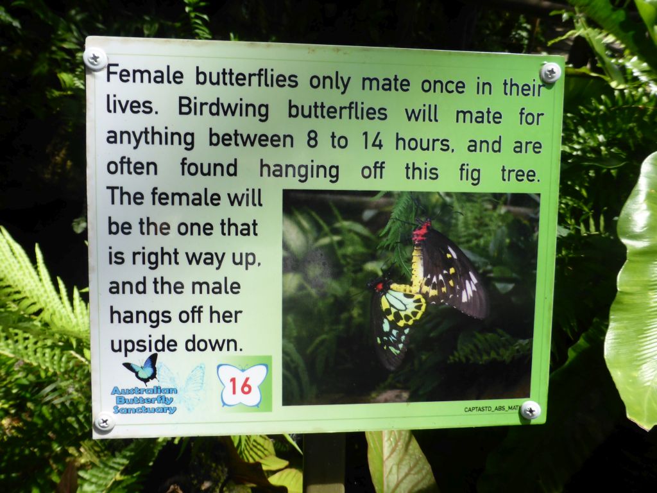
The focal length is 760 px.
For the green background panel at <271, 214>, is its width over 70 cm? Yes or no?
no
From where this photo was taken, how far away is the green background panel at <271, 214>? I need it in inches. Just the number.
19.0
